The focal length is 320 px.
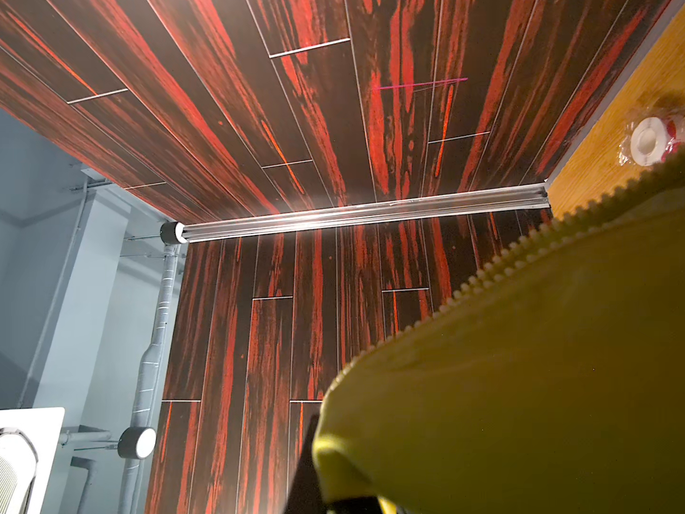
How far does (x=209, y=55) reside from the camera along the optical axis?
1.377 ft

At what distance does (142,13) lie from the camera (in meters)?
0.367

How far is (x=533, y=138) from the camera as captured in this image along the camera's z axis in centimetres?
61.9

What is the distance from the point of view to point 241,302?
32.85 inches

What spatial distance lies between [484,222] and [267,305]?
57.7 centimetres

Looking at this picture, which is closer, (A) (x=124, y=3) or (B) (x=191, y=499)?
(A) (x=124, y=3)

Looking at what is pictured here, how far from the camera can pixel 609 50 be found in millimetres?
457

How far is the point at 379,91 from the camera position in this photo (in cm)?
49.1

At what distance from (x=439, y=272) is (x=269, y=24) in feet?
1.939

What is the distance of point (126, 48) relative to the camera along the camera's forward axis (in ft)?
1.322

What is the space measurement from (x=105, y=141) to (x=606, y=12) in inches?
30.76

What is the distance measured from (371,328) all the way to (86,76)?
26.54 inches

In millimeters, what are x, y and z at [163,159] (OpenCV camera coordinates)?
(-357, -182, 617)

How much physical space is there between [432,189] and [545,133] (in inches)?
9.52

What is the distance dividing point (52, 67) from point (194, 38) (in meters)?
0.215

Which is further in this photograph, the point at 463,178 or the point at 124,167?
the point at 463,178

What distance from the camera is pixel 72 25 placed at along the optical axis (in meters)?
0.373

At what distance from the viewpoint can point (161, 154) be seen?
60.4 cm

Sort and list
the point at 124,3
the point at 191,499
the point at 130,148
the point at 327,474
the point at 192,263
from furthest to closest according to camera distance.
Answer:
the point at 192,263, the point at 191,499, the point at 130,148, the point at 124,3, the point at 327,474

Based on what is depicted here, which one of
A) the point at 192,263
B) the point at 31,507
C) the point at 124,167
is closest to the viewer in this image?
the point at 124,167

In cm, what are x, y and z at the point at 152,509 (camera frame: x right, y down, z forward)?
(-42.6, 52.9, 70.9)

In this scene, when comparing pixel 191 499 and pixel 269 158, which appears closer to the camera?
pixel 269 158

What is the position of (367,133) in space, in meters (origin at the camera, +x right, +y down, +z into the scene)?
(0.045, -0.211, 0.575)
